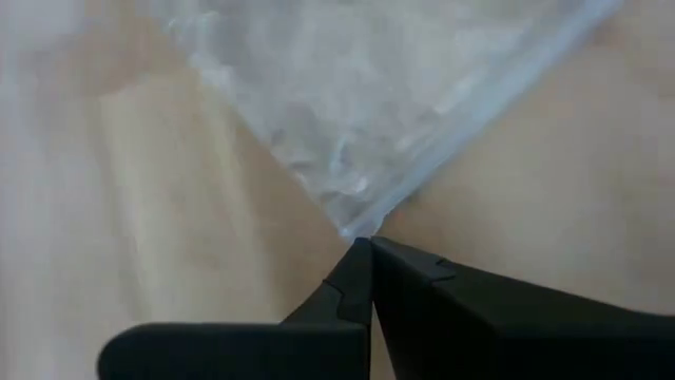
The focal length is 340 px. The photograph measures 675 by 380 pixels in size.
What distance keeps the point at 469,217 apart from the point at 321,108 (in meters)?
0.055

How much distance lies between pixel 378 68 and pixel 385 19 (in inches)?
0.61

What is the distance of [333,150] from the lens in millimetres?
105

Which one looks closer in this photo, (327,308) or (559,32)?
(327,308)

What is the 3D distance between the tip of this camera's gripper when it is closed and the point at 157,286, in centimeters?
7.1

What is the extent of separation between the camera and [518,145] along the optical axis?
9.3 cm

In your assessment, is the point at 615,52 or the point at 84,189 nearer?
the point at 615,52

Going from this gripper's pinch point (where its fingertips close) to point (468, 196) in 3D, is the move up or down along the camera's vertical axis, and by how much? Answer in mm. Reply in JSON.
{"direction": "up", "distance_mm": 17}

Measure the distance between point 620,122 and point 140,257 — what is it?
147 mm

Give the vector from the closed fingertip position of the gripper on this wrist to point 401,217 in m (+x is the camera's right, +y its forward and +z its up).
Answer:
(0.007, -0.011, 0.011)

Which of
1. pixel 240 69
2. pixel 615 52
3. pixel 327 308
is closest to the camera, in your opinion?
pixel 327 308

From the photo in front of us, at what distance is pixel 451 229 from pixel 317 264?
0.040 meters

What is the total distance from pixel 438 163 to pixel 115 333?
0.384ft

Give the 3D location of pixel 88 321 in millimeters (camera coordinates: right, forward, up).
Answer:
(-85, 114, -44)

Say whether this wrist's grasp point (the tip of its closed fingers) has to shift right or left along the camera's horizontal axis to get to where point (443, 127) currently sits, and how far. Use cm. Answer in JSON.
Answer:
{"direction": "right", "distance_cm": 1.9}

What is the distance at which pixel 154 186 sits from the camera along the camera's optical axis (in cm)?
11.3

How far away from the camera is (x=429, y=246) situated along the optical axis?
3.76 inches

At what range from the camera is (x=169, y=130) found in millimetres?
114

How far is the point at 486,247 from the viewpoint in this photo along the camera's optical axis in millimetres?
92

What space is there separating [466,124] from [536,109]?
0.061 feet

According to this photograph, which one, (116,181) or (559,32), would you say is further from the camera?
(116,181)

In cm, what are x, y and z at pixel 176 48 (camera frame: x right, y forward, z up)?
(-5.7, 11.8, 5.0)

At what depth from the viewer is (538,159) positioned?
92 millimetres

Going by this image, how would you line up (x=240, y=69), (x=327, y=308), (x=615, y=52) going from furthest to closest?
(x=240, y=69) > (x=615, y=52) > (x=327, y=308)

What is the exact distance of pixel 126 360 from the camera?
0.119 feet

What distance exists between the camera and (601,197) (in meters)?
0.088

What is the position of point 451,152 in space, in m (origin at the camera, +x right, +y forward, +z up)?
(0.032, 0.097, 0.011)
